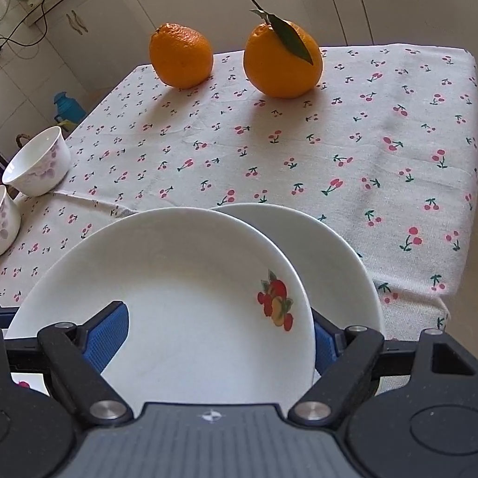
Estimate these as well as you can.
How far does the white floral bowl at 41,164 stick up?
~2 in

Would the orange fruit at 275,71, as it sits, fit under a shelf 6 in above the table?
yes

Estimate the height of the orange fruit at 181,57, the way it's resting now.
~3 in

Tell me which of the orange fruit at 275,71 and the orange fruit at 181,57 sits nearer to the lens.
the orange fruit at 275,71

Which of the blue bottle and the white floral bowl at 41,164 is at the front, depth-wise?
the white floral bowl

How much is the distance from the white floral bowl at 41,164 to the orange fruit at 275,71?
~12 in

